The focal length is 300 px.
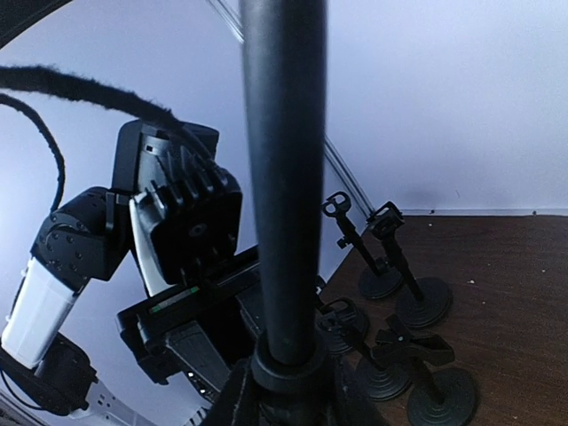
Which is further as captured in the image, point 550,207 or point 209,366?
point 550,207

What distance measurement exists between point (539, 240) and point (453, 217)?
0.739 feet

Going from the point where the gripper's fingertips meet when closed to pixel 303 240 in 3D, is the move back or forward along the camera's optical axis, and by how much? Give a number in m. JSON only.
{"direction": "back", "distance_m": 0.042}

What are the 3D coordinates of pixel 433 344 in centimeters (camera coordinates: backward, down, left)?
(-22.6, 11.8, -12.8)

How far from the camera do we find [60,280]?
0.189 m

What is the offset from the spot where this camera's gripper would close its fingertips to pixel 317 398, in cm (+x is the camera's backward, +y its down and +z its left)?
(2.5, -0.6, -0.6)

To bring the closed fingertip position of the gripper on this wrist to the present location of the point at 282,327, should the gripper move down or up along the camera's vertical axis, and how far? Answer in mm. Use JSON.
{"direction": "up", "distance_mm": 30}

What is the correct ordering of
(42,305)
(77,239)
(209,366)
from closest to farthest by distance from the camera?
(209,366) → (77,239) → (42,305)

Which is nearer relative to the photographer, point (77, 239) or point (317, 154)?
point (317, 154)

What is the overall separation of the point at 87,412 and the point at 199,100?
627 mm

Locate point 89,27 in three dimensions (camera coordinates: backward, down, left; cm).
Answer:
(-47.3, -40.0, 43.6)

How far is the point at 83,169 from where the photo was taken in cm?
50.0

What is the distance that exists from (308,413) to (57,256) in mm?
213

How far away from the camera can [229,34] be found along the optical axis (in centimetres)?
66.4

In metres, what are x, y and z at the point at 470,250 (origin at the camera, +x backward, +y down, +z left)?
(-0.528, 0.080, -0.368)

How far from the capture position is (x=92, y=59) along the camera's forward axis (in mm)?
488

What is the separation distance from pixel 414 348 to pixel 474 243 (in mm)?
404

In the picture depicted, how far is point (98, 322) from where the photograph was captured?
51.4 cm

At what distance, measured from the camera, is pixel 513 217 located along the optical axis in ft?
1.651

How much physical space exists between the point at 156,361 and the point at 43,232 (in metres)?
0.139

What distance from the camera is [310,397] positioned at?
2.62 inches

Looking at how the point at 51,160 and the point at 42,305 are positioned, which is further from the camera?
the point at 51,160

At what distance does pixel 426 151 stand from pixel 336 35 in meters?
0.317

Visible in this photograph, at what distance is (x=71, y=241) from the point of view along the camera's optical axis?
0.177 m

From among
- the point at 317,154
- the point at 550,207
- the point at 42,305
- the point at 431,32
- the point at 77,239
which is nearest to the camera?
the point at 317,154

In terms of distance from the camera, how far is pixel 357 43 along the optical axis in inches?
20.89

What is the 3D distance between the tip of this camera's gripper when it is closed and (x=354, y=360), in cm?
48.9
